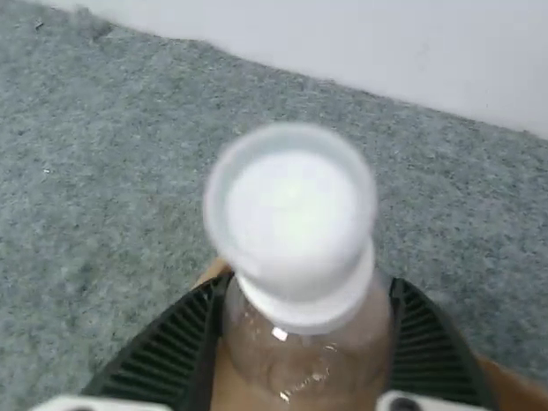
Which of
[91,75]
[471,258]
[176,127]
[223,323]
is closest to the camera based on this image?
[223,323]

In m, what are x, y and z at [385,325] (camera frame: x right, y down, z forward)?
(0.029, 0.031, 0.103)

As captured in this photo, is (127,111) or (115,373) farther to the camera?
(127,111)

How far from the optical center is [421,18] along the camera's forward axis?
0.746 ft

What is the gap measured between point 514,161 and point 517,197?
2.7 cm

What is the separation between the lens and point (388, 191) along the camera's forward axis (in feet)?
0.741

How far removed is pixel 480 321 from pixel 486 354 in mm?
15

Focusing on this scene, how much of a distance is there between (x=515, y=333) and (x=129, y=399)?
170 millimetres

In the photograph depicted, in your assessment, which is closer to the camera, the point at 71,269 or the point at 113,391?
the point at 113,391

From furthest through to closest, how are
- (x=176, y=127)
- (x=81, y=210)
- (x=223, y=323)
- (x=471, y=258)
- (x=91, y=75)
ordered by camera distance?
(x=91, y=75)
(x=176, y=127)
(x=81, y=210)
(x=471, y=258)
(x=223, y=323)

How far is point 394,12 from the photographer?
232mm

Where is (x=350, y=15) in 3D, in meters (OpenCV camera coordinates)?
(0.047, -0.116, 0.243)

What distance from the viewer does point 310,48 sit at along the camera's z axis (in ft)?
0.891

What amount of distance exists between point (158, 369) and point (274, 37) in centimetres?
24.5

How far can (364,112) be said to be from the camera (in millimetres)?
264

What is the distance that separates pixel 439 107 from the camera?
26.2cm

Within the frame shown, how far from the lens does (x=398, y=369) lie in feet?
0.283

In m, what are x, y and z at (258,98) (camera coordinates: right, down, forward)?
(-0.011, -0.074, 0.276)

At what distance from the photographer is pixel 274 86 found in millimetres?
282

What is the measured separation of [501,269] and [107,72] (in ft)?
0.946

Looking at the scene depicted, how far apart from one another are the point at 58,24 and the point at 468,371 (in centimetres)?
38.8

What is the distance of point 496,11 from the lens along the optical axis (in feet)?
0.686

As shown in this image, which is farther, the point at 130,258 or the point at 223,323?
the point at 130,258
